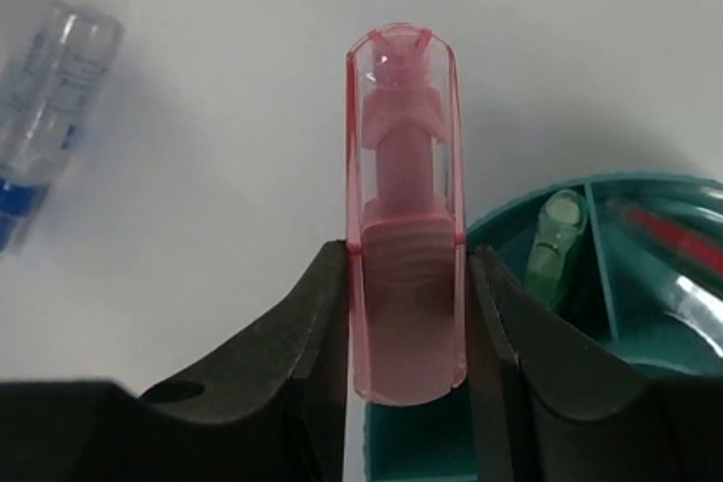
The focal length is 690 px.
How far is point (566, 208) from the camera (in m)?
0.18
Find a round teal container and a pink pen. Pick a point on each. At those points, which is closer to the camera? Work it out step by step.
Round teal container: pixel (629, 301), depth ≈ 20.4 cm
Pink pen: pixel (404, 112), depth ≈ 12.7 cm
Comparison: 12.7 < 20.4
Closer: pink pen
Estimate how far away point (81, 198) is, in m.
0.34
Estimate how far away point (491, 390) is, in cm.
9.1
